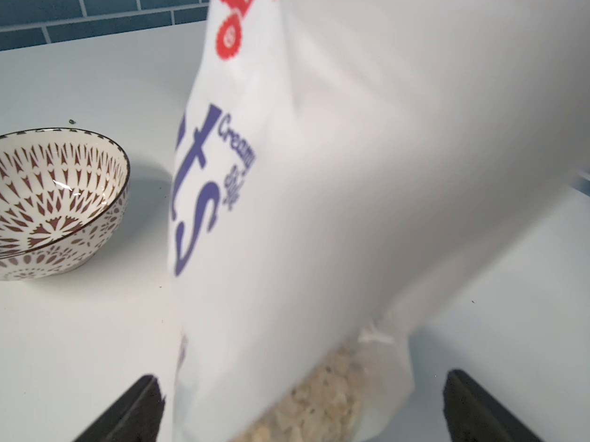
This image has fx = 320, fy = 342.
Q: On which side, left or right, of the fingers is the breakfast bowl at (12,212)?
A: left
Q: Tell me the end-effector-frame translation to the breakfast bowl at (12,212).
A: 20.7 centimeters to the left, then 2.0 centimeters down, then 14.0 centimeters forward
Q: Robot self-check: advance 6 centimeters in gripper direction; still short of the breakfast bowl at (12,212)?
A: Yes
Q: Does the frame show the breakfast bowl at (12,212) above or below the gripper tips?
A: Above
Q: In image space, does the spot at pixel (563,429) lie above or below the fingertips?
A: Below
